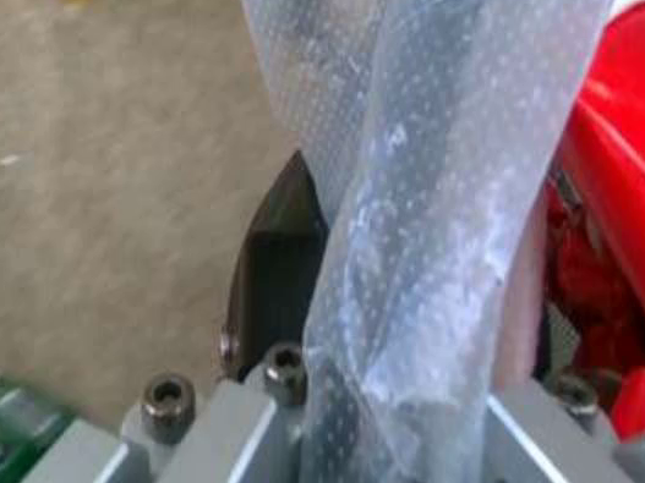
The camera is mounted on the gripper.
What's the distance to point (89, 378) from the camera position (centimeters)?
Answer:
38.4 cm
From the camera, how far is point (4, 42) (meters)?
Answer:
0.438 m
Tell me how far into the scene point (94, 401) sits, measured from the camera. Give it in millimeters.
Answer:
381 mm
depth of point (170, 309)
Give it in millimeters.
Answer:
408 mm
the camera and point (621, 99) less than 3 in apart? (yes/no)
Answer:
no
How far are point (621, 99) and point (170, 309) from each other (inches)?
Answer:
13.5 in
